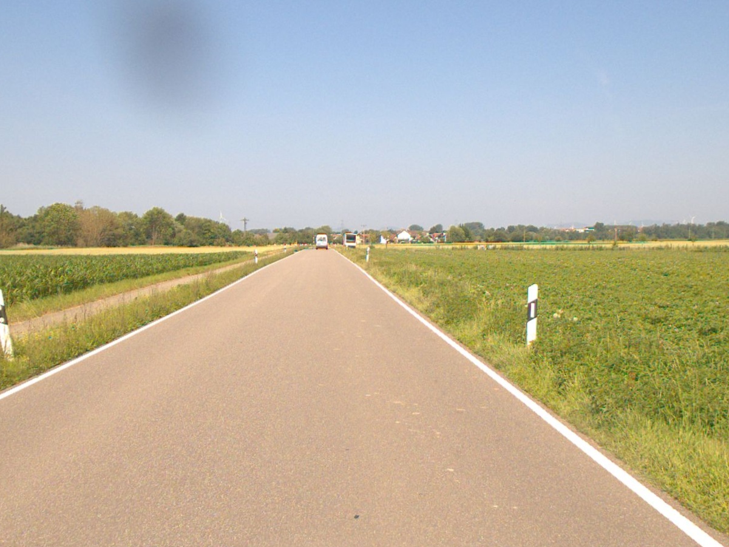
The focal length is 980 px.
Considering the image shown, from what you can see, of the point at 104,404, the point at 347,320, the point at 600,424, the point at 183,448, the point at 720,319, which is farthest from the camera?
the point at 347,320

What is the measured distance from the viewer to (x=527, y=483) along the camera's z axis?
6380mm

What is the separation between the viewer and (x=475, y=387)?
10.7m

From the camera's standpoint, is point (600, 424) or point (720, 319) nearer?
point (600, 424)

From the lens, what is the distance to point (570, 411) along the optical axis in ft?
29.9

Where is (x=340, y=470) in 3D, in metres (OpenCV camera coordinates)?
(-0.16, 1.27, 6.68)

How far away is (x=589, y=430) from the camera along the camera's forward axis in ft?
27.4

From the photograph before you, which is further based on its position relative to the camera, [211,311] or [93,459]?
[211,311]

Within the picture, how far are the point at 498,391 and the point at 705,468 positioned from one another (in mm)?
3902

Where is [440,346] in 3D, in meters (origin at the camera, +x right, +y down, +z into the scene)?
(1.13, 1.05, 14.75)

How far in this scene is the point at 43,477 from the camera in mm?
6569

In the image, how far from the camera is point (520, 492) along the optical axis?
6205mm

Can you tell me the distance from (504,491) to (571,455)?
4.01ft

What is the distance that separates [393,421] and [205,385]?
2.94 meters

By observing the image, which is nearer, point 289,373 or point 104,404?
point 104,404

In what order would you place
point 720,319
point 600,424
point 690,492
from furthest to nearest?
point 720,319 > point 600,424 > point 690,492

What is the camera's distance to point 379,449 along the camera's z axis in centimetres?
732

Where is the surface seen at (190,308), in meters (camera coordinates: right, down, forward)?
(-4.30, 0.84, 24.21)

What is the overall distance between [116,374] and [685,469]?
738 cm

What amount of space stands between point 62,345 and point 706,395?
30.2 feet

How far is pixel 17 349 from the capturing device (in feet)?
43.9

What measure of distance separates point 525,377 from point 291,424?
3.81 metres

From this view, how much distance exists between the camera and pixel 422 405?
9.31 meters
